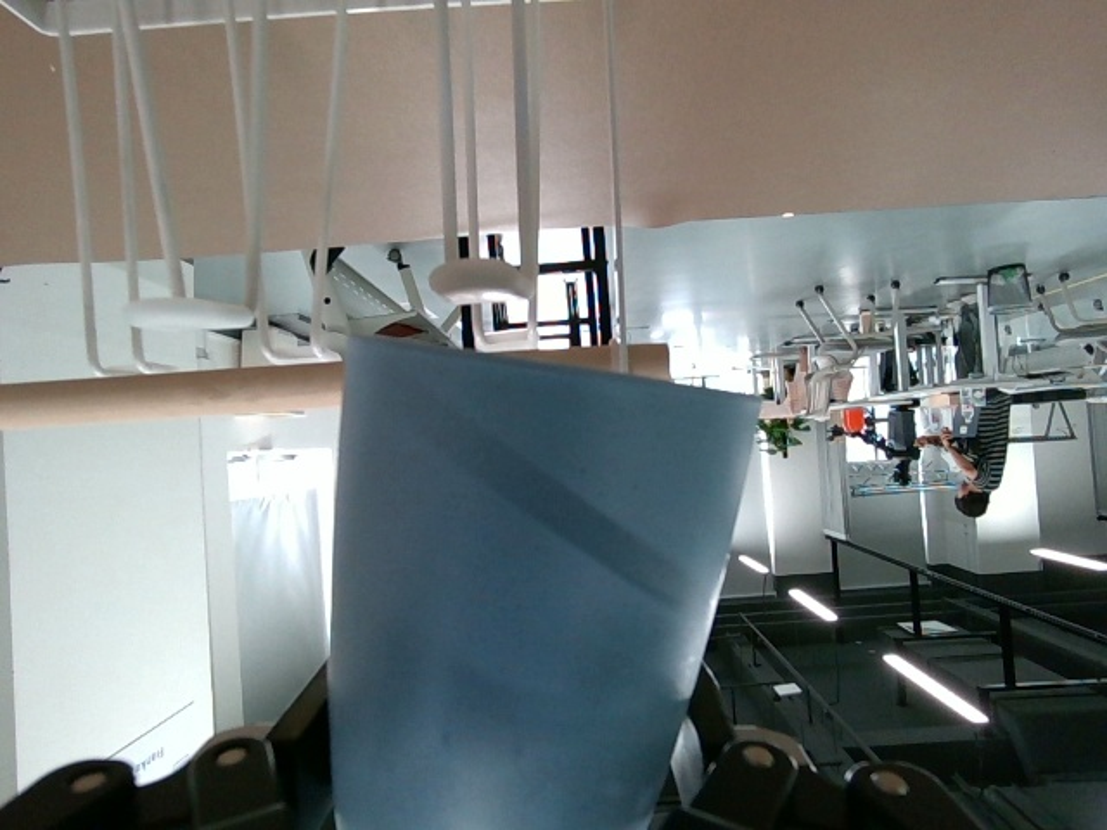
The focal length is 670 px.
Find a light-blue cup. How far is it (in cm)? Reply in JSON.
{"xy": [537, 519], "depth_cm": 10.6}
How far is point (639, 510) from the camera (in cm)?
10.8
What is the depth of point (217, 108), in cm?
34.3
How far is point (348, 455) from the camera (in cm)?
11.9
